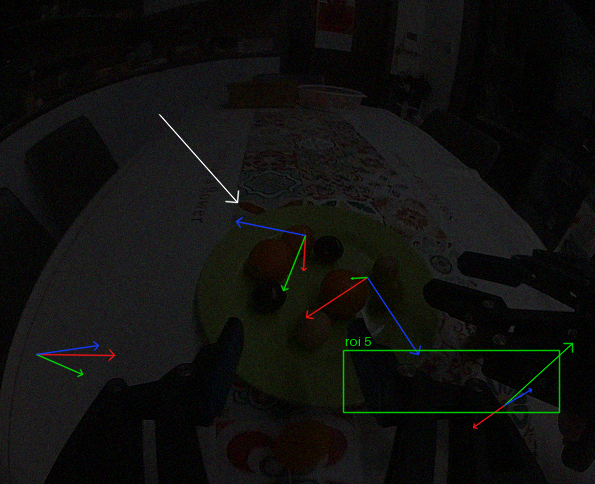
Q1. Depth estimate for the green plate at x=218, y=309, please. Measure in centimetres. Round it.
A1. 19 cm

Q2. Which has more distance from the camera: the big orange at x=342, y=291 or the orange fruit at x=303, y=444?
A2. the big orange

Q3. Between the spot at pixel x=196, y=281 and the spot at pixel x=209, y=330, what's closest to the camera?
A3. the spot at pixel x=209, y=330

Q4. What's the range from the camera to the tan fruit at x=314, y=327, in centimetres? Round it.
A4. 17 cm

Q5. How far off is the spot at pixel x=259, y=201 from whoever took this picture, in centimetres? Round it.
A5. 34 cm

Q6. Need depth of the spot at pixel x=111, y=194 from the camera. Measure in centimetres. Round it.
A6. 36 cm

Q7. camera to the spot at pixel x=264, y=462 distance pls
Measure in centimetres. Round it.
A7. 12 cm

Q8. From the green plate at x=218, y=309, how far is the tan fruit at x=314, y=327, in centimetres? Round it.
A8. 8 cm

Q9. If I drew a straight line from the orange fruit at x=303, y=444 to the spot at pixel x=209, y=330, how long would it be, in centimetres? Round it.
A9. 11 cm

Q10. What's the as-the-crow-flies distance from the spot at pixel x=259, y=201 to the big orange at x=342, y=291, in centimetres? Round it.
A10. 20 cm

